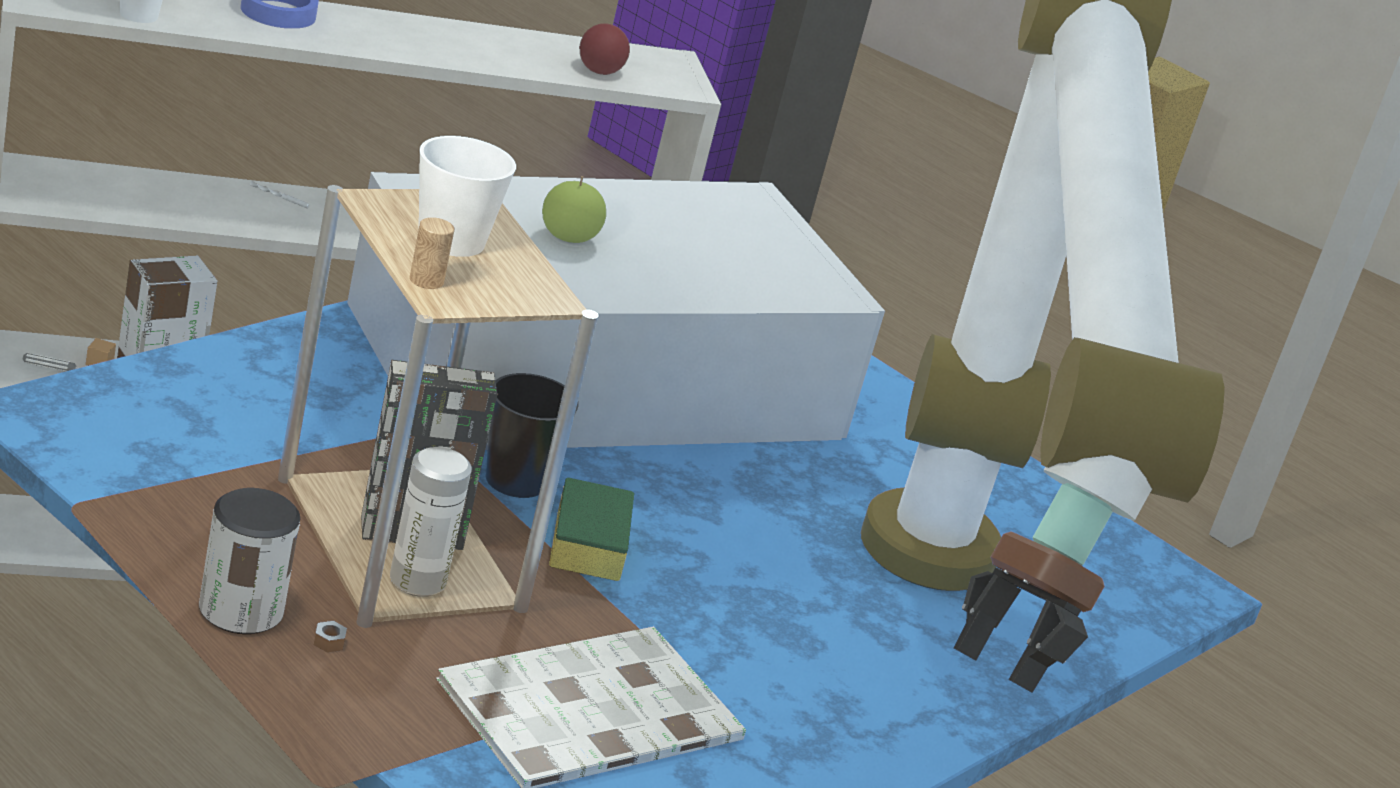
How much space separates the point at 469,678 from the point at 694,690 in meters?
0.206

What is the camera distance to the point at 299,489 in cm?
232.0

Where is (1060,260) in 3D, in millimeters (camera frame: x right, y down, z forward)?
(347, -129, 2335)

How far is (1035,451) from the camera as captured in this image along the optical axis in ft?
14.226

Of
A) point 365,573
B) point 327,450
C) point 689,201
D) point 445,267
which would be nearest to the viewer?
point 445,267

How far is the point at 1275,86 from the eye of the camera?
5.413 meters

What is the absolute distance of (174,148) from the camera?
4.587m

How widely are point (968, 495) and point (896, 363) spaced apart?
2.100 meters

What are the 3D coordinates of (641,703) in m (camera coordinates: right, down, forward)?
(-0.052, 0.274, 2.143)

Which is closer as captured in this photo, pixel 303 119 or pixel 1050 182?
pixel 1050 182

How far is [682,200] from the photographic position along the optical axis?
2711 mm

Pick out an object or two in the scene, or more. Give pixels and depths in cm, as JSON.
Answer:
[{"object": "book", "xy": [589, 707], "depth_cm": 212.0}, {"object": "cup", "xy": [522, 433], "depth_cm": 235.8}]

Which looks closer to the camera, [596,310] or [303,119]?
[596,310]

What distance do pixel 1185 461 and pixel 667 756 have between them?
0.524 m

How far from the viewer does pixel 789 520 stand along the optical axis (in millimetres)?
2488

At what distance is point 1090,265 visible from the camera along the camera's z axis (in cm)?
202.6

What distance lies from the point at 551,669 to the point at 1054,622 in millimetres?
486

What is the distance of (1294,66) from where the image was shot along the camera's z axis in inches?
211.65
